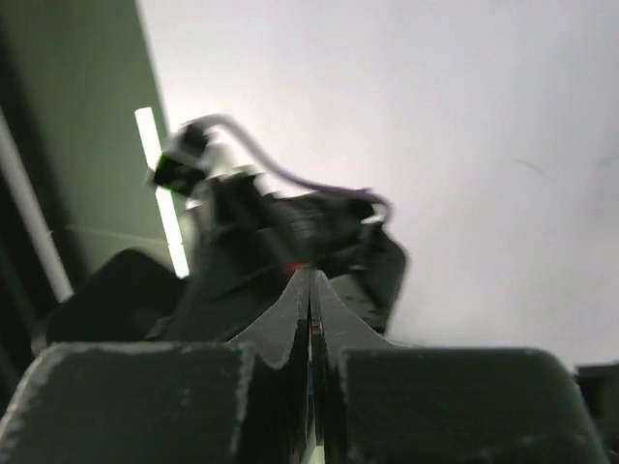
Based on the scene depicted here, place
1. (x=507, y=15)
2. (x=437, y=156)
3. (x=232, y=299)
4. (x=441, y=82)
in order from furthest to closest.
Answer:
(x=437, y=156), (x=441, y=82), (x=507, y=15), (x=232, y=299)

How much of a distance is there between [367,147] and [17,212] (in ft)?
5.247

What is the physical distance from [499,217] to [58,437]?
26.35 inches

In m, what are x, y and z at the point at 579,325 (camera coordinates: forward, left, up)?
(0.630, -0.448, -0.153)

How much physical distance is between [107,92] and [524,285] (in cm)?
123.2

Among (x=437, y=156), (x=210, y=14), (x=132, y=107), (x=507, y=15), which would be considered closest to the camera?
(x=507, y=15)

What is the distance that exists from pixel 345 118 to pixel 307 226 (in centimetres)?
42.0

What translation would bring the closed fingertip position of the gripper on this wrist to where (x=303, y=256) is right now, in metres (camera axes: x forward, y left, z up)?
(0.104, 0.006, 0.002)

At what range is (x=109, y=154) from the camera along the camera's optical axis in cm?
125.1

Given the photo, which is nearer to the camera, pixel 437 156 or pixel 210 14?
pixel 437 156

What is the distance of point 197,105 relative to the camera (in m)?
0.761

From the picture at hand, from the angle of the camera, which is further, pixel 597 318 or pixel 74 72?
pixel 74 72

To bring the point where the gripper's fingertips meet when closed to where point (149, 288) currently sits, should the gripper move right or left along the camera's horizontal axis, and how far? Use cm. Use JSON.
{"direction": "left", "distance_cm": 9.2}

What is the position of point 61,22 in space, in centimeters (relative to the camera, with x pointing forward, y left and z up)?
(112.1, 75.7, 63.5)

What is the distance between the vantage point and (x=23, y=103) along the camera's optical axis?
1.346m

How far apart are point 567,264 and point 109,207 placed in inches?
54.59

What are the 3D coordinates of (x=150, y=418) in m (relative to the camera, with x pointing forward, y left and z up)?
(0.031, 0.013, -0.015)

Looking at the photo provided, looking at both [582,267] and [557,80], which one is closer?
[557,80]

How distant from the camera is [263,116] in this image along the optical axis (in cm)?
71.0

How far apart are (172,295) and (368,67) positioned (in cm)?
51.4

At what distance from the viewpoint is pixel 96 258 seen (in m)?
1.543

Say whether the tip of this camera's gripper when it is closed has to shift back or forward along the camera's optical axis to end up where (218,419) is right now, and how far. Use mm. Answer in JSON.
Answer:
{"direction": "back", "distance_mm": 116}

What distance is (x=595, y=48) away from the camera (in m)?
0.479

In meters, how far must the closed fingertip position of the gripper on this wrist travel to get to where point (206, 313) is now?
0.097

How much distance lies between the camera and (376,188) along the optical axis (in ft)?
2.226

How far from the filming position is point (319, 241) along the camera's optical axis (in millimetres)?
289

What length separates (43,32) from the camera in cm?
117.0
